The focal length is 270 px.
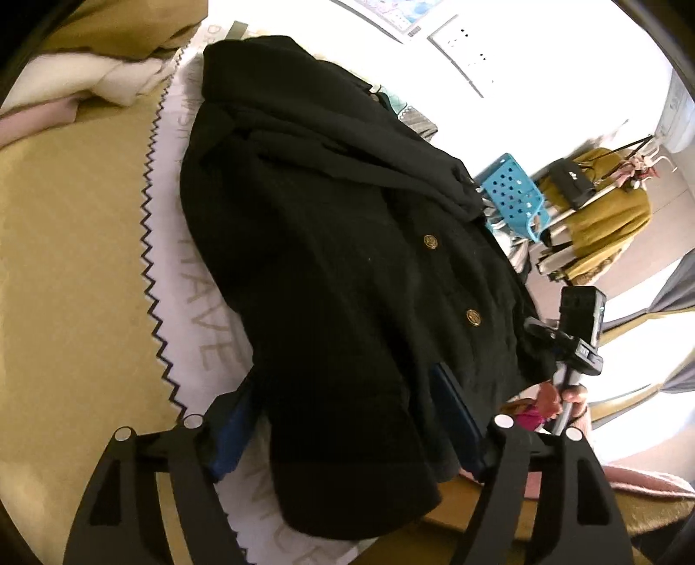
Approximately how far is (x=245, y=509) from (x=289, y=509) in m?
0.019

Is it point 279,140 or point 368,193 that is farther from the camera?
point 368,193

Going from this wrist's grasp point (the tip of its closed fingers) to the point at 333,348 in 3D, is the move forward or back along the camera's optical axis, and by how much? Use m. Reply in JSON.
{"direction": "back", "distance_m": 0.022}

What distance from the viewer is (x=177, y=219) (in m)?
0.115

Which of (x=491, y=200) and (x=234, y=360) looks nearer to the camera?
(x=234, y=360)

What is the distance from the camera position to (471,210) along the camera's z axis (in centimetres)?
26.9

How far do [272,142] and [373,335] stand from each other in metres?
0.132

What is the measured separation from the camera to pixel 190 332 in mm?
103

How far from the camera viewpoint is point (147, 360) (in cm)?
8.5

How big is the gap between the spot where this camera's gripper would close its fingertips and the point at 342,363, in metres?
0.026

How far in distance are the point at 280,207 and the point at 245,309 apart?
0.053 meters

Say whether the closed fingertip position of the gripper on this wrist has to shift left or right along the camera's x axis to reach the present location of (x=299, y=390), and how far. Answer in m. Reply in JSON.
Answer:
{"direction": "left", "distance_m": 0.020}

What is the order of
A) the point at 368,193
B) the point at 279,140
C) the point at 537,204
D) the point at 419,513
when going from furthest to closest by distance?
1. the point at 537,204
2. the point at 368,193
3. the point at 279,140
4. the point at 419,513

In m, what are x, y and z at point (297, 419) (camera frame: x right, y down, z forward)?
(-0.021, 0.049, 0.099)

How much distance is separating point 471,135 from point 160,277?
0.768 m

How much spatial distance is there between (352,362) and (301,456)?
0.149 ft

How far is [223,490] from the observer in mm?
80

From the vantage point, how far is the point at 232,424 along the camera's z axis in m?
0.075

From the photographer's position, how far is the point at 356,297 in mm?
134

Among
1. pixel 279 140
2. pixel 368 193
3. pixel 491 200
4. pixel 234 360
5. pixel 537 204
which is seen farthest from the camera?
pixel 491 200

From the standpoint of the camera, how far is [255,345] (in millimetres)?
114

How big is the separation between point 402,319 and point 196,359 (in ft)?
0.333

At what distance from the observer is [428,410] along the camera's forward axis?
120 mm

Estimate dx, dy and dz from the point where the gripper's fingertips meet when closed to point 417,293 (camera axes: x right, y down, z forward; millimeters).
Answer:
(43, -38, 32)

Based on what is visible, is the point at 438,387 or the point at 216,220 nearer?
the point at 438,387

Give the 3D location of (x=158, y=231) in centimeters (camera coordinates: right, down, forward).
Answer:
(-9.5, -3.4, 10.6)

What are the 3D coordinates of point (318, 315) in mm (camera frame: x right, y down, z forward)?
(-13, 7, 113)
